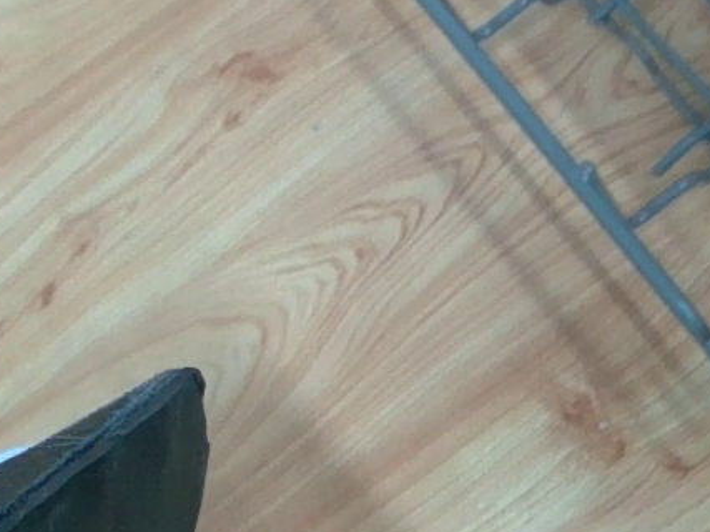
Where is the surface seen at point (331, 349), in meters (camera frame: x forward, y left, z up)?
(0.381, 0.007, -0.029)

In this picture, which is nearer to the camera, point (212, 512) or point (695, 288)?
point (695, 288)

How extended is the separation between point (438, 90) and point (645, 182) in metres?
0.082

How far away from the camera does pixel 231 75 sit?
0.415 metres

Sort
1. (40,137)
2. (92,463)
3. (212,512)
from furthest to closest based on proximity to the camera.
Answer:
(40,137) → (212,512) → (92,463)

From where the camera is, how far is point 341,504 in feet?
1.213

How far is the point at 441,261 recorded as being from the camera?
37.3 centimetres

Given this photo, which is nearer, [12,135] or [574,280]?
[574,280]

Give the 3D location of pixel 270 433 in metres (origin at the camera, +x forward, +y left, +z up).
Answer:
(0.383, 0.028, -0.058)

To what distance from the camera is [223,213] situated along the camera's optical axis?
406 millimetres

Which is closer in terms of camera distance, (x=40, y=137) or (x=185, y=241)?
(x=185, y=241)

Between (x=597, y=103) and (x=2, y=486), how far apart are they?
0.960 ft

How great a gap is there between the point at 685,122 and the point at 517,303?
0.083 metres

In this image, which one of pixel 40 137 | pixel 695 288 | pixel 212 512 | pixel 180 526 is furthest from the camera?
pixel 40 137

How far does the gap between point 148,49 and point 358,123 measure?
0.094m

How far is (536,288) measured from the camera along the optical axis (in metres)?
0.359

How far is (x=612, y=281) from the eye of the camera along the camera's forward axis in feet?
1.148

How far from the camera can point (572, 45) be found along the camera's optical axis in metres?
0.370

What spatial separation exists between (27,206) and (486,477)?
20.9 centimetres

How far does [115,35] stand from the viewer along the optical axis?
43.7 cm

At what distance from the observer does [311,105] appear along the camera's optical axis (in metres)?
0.402

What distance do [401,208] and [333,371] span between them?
0.062 m

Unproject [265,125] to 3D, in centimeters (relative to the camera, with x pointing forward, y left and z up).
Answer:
(40.7, 3.2, 5.2)
